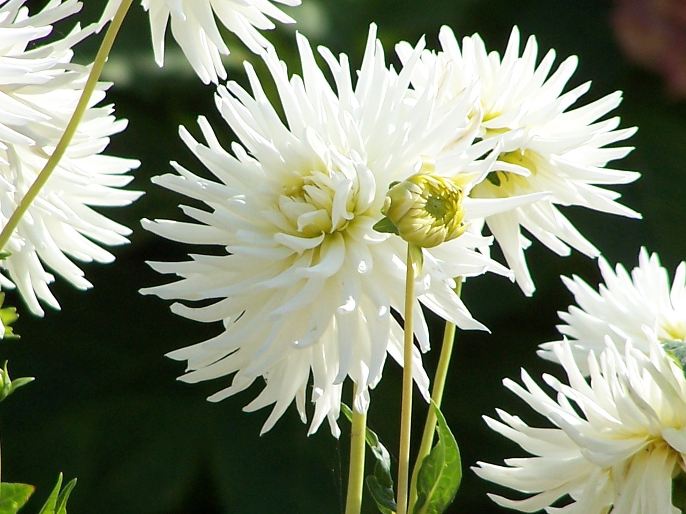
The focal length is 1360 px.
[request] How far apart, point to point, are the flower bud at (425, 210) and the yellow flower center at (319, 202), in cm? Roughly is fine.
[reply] approx 6 centimetres
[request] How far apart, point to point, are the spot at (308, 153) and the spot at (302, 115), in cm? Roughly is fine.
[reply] approx 2 centimetres
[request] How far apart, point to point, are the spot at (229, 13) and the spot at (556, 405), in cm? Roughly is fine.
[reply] approx 20 centimetres
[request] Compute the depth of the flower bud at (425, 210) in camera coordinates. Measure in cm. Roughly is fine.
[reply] It's about 46 centimetres away.
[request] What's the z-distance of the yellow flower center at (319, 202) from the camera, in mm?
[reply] About 504 millimetres from the camera.
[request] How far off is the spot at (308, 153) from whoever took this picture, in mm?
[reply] The depth is 501 millimetres.
